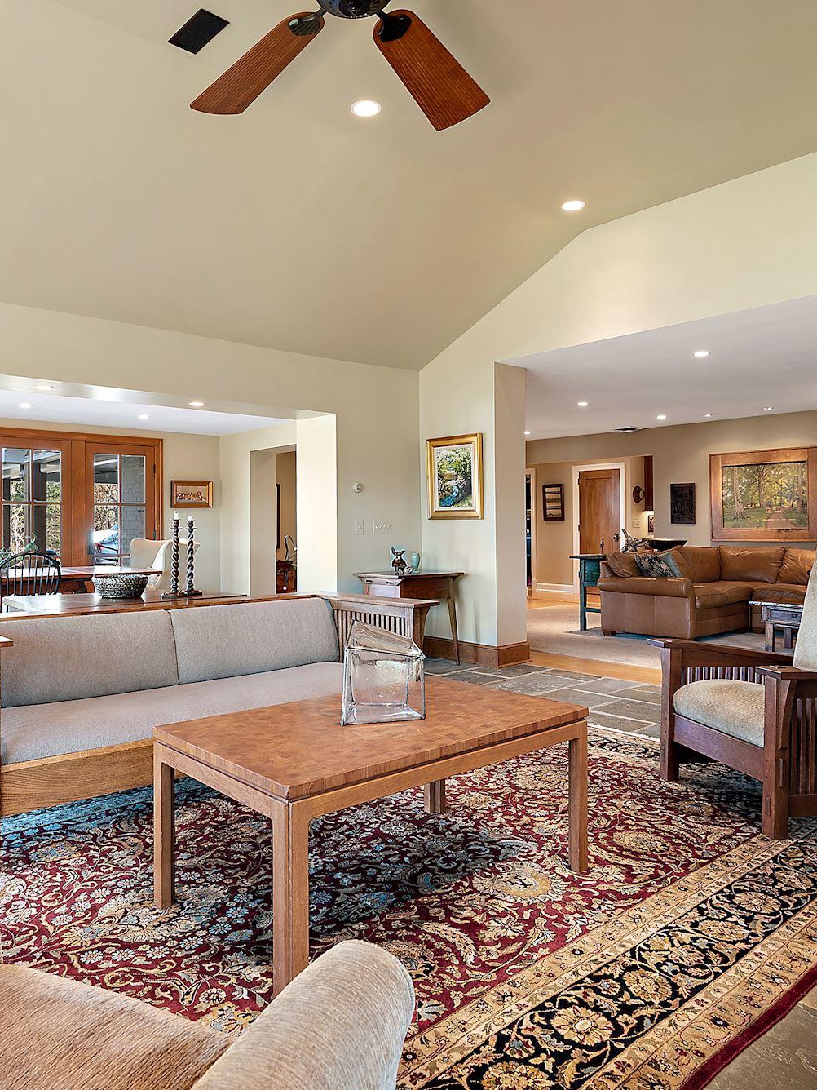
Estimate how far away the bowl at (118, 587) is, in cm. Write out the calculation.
Edge pixels: (93, 585), (148, 585)
True span ≈ 31.2 cm
Apparent span = 148 - 93 = 55 px
Focal length ≈ 720 px
Distance from the camera = focal length × true span / apparent span = 720 × 31.2 / 55 = 408.4 cm
